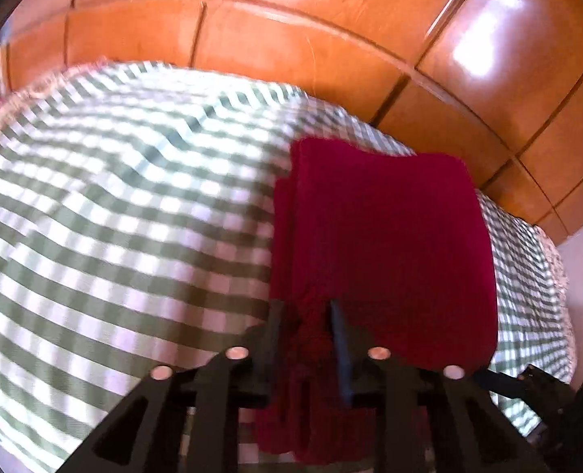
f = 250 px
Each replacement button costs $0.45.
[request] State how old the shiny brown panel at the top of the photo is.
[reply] Can't tell its age from the photo.
[request] What depth does the camera see the green checked bed at pixel <121, 218> at? Roughly is fine.
[reply] 169 millimetres
[request] Of the spot at <129, 299> and the spot at <167, 117>, which one is farther from the camera?
[reply] The spot at <167, 117>
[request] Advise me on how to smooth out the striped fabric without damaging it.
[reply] Press lightly and sweep slowly along the fabric, taking care not to snag it.
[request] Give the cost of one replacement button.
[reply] $0.45
[request] Which lies at a shorter distance from the camera: the spot at <134, 379> or the spot at <290, 130>?
[reply] The spot at <134, 379>
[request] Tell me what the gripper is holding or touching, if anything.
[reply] The gripper appears to be touching a piece of dark red cloth.
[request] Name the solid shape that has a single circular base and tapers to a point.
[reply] That shape is a cone.
